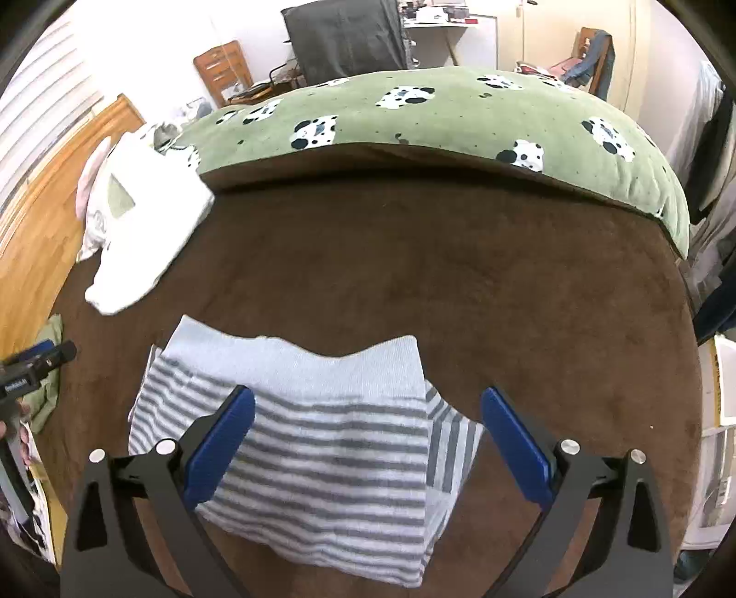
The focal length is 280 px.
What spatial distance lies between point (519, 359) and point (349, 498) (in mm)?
245

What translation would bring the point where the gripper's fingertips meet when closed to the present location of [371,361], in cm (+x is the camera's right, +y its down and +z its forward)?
(0.5, 2.2, 17.2)

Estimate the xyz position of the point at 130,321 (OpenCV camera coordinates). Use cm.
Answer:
(-52.2, 3.3, 46.6)

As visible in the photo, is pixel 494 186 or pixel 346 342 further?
pixel 494 186

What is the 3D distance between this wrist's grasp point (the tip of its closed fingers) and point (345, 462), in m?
0.150

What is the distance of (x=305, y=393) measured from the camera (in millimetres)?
286

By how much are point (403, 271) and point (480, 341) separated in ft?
0.482

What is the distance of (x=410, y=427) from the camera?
9.81 inches

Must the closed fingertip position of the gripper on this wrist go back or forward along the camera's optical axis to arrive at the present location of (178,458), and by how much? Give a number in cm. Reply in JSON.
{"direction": "back", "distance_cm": 6.7}

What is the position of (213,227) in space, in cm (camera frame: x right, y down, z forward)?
(-34.3, -17.9, 55.4)

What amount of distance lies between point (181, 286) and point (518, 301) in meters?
0.589

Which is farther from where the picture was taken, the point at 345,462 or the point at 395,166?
the point at 395,166

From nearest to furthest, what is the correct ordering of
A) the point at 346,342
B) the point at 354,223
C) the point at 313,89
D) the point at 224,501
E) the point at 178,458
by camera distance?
the point at 178,458 < the point at 224,501 < the point at 346,342 < the point at 354,223 < the point at 313,89

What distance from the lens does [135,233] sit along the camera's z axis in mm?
558

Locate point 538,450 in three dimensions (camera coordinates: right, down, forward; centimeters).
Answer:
(5.2, 4.3, 6.6)

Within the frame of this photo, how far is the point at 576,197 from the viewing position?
39.4 centimetres

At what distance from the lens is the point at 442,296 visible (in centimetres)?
36.7

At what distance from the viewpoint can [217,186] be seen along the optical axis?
22.66 inches

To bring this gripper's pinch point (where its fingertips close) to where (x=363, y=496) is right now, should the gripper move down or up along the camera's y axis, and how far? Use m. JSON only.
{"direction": "down", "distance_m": 0.132}

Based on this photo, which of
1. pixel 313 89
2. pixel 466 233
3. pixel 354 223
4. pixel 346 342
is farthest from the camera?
pixel 313 89

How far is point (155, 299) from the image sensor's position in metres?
0.480

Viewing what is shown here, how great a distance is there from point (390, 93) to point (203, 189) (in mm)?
465

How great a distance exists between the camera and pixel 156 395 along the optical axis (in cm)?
30.5

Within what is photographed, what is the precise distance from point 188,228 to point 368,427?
0.574m

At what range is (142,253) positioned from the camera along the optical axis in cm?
52.9

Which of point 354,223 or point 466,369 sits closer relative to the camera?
point 466,369

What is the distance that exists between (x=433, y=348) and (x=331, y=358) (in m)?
0.123
